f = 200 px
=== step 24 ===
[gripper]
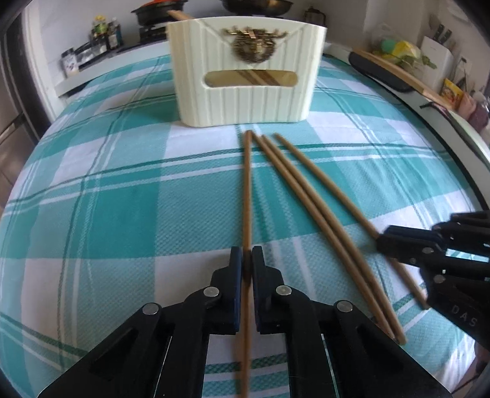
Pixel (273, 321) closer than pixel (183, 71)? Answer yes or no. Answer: Yes.
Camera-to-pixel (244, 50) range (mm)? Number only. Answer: 145
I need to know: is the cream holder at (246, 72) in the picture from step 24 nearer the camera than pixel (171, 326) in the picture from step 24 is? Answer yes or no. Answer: No.
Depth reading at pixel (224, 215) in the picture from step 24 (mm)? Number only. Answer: 146
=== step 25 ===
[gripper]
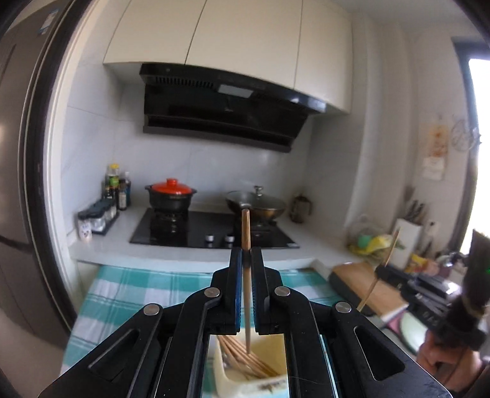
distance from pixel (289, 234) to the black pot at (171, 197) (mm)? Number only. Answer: 650
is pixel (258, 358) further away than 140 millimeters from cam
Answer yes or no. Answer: Yes.
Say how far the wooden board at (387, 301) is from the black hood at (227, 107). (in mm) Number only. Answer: 1123
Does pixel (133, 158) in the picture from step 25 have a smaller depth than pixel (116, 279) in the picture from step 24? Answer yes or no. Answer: No.
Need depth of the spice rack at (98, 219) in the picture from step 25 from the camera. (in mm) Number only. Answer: 642
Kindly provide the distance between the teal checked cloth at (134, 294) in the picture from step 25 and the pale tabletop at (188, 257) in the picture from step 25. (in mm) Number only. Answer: 254
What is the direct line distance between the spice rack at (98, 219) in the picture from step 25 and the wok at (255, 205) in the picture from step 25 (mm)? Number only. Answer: 700
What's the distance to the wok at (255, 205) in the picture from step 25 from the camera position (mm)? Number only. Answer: 886
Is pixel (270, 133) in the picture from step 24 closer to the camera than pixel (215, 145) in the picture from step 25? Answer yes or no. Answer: Yes.
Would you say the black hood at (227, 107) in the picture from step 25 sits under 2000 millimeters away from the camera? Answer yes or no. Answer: Yes.
